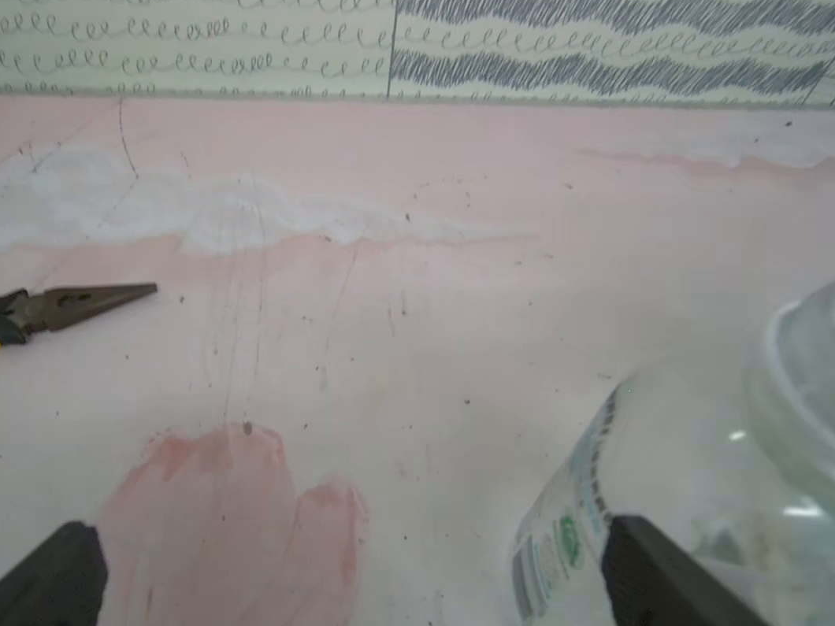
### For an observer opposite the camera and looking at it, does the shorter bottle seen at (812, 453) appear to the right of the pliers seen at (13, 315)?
no

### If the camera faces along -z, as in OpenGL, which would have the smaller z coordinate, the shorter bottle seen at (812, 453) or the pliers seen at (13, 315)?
the pliers

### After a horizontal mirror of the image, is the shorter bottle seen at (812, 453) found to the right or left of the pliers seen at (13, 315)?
left

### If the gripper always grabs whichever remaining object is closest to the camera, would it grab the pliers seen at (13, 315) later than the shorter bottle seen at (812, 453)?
yes

